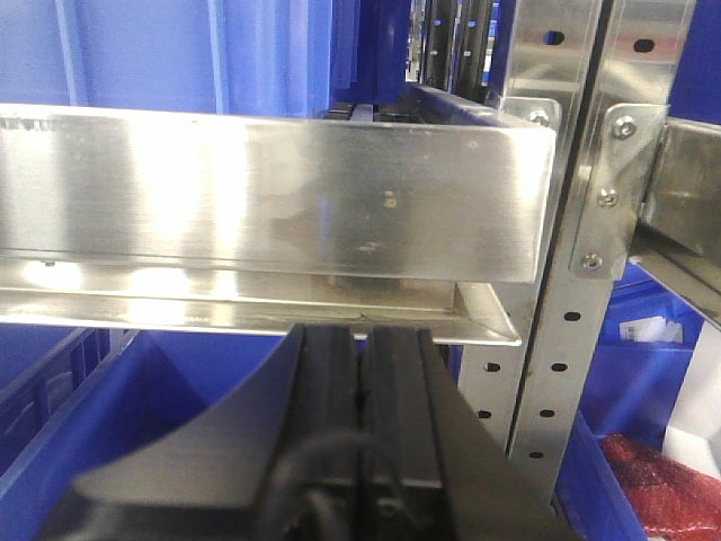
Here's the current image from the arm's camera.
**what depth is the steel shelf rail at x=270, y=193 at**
approximately 9.8 in

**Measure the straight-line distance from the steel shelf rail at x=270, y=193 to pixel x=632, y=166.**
approximately 9.9 in

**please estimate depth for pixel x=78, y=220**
approximately 10.1 in

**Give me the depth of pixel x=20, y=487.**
approximately 22.3 in

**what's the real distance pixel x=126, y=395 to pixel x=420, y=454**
approximately 33.2 in

